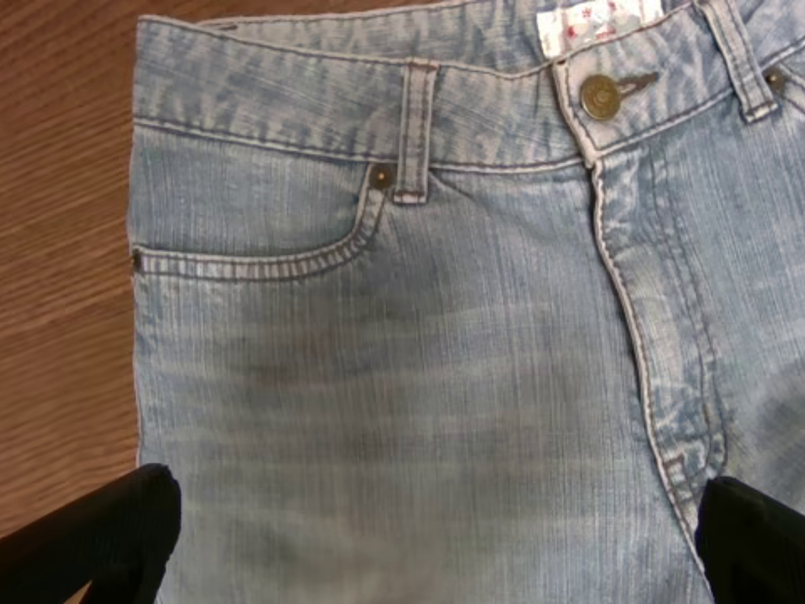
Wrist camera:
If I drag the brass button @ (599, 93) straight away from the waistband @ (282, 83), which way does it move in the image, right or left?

right

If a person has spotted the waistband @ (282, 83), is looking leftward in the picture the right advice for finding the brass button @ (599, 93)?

no

